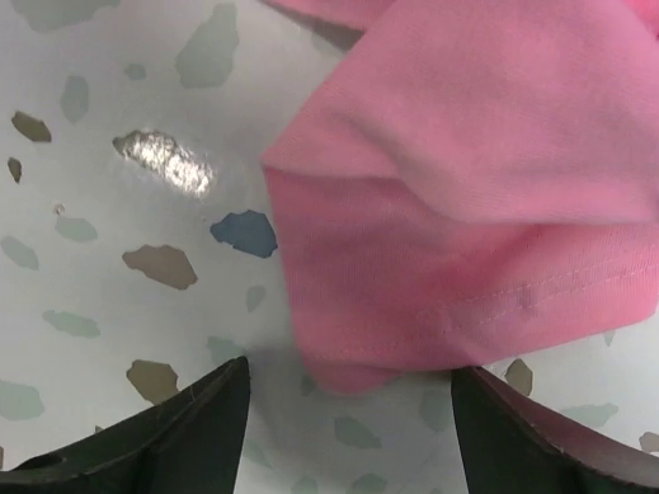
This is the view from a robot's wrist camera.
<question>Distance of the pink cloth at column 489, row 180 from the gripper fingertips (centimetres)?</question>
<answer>7.8 cm</answer>
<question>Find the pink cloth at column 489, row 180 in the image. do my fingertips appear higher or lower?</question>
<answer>lower</answer>
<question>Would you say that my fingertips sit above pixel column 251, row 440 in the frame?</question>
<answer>yes</answer>
